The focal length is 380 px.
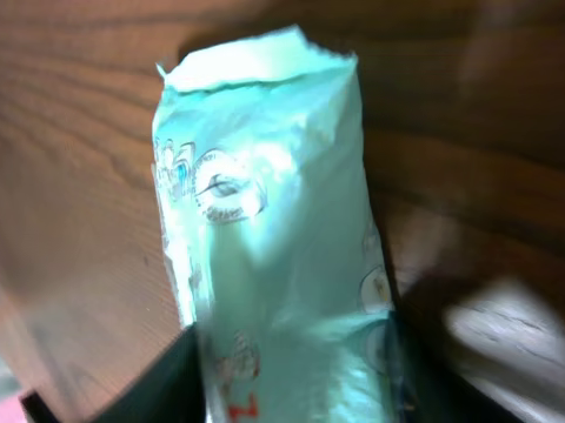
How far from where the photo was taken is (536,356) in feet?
0.242

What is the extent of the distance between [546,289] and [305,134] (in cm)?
5.3

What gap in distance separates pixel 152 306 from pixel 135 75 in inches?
4.21

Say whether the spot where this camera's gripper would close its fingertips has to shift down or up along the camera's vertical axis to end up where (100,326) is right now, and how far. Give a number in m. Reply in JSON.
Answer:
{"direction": "down", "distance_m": 0.040}

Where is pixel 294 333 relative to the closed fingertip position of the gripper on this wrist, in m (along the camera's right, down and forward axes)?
(0.001, -0.010, -0.019)

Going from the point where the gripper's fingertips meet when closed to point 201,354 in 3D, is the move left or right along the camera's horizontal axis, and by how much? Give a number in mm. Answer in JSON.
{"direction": "left", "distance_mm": 18}

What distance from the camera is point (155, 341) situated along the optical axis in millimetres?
196

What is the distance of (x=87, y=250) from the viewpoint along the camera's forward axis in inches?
8.67

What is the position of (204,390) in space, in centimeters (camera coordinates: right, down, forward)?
(-1.7, 3.8, 8.1)

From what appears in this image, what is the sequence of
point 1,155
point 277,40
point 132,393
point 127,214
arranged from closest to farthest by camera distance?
1. point 132,393
2. point 277,40
3. point 127,214
4. point 1,155

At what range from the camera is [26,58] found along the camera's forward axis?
0.192 meters

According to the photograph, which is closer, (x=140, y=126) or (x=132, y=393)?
(x=132, y=393)

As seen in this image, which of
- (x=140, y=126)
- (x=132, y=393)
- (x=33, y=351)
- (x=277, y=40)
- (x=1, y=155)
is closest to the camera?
(x=132, y=393)

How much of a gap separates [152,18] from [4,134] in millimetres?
204

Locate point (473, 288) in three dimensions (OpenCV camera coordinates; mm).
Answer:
(39, 16, 78)

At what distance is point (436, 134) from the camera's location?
2.88 inches

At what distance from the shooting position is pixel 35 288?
0.338m

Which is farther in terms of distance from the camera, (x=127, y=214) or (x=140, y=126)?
(x=127, y=214)

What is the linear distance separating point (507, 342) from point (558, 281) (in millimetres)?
17

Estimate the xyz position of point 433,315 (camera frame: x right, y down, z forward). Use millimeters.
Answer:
(34, 24, 86)

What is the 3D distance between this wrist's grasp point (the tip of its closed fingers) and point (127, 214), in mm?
110

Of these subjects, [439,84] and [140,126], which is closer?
[439,84]

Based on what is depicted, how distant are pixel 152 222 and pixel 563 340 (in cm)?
14.0

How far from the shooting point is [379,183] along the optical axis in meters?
0.085

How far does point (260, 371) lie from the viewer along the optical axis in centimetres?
7.5

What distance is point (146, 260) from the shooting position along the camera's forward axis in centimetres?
17.4
